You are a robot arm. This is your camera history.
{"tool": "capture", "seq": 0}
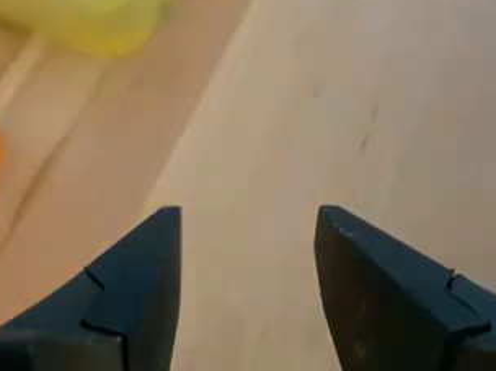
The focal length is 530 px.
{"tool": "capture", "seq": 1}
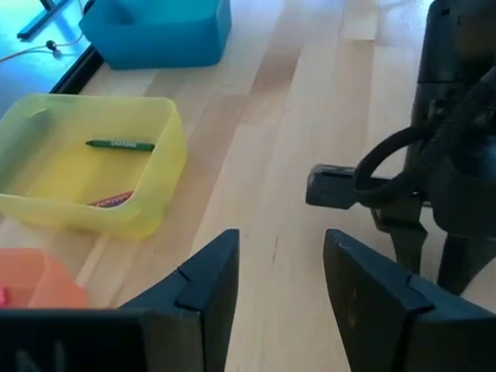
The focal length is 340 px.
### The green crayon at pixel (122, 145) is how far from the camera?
Roughly 38.3 centimetres

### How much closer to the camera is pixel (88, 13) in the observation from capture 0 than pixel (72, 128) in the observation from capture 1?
17.9 centimetres

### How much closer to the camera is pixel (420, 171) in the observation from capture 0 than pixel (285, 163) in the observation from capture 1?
11.1 centimetres

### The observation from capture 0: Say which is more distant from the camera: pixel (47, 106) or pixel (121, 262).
Pixel (47, 106)

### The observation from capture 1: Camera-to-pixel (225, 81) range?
Roughly 43.7 centimetres

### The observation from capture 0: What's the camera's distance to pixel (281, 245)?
Roughly 22.3 centimetres

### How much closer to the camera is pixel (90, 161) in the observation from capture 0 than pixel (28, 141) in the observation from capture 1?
14.3 centimetres

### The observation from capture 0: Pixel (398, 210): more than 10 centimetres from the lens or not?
Yes

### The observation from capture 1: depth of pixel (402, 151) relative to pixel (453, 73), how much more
Roughly 13.9 centimetres

